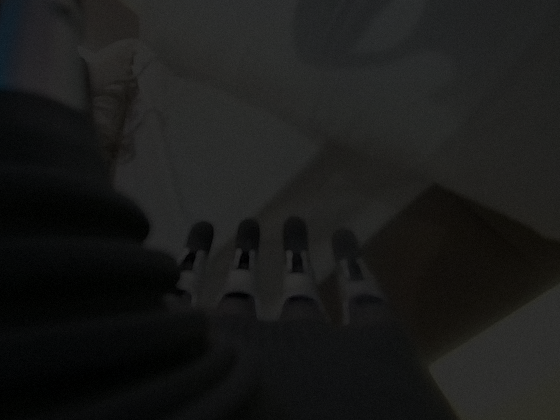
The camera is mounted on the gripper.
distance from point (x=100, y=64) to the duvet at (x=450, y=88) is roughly 1.61 m
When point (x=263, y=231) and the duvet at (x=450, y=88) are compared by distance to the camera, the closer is the duvet at (x=450, y=88).
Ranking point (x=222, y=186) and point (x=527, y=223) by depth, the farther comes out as point (x=222, y=186).
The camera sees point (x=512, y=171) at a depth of 0.29 m.
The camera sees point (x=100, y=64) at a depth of 1.41 m.
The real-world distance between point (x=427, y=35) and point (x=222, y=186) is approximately 0.31 m.
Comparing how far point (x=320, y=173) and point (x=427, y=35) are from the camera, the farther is point (x=320, y=173).
